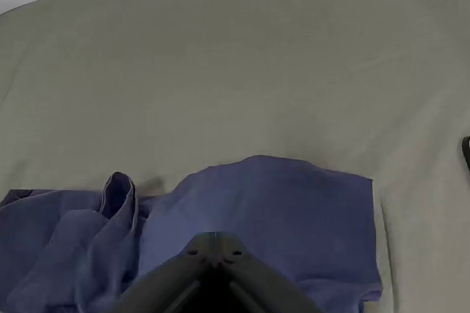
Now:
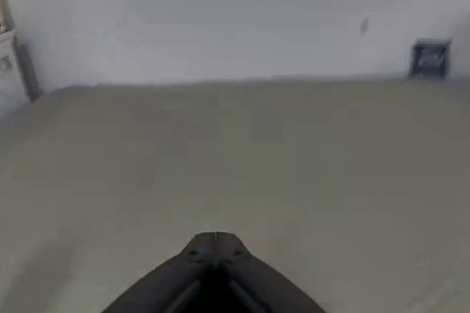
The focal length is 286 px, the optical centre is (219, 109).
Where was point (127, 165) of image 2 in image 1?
[7, 69]
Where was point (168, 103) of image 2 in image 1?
[58, 5]
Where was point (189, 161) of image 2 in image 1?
[52, 49]
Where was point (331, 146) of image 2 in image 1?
[185, 2]
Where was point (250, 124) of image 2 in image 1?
[117, 2]
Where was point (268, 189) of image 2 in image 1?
[105, 55]
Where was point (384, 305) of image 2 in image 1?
[180, 159]
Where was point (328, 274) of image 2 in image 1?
[130, 126]
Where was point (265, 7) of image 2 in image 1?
out of view
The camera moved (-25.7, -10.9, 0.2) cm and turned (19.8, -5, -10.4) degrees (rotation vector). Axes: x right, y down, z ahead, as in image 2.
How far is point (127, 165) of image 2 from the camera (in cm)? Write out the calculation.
In image 1: (7, 69)
Lens distortion: too large to triangulate
Depth: about 64.7 cm
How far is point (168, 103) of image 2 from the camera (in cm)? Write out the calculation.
In image 1: (58, 5)
Lens distortion: too large to triangulate
Depth: about 98.4 cm
